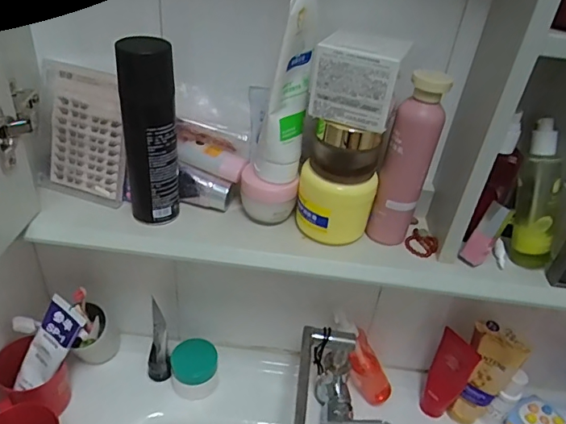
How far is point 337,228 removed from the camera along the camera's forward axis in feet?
1.62

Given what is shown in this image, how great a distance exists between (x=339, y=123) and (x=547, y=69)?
17.8 cm

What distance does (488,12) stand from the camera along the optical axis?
1.440ft

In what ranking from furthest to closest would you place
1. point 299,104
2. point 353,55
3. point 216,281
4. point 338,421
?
point 216,281 > point 338,421 > point 299,104 > point 353,55

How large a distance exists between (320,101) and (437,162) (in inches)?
7.43

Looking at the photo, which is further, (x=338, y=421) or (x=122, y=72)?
(x=338, y=421)

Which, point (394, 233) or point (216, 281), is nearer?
point (394, 233)

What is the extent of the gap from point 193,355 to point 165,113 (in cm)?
39.1

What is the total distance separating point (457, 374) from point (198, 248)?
422mm

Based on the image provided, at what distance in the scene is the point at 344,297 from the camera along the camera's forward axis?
2.287 ft

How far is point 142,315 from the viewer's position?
2.451ft

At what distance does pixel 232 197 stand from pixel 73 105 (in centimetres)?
19.9

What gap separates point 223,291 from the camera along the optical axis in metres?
0.75

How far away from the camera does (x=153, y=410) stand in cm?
67.3

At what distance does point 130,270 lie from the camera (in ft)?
2.38

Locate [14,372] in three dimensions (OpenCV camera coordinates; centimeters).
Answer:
(-35.0, 20.9, 61.9)

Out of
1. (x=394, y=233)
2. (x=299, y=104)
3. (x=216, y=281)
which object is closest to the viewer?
(x=299, y=104)

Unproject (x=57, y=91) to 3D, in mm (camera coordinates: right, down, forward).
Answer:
(-245, -131, 514)

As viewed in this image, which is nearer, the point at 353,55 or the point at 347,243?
the point at 353,55

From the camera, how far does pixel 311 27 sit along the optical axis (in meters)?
0.43

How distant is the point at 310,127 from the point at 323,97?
66 mm

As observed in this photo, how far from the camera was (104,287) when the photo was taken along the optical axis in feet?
2.38

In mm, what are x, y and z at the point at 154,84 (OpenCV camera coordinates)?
(-117, -117, 432)
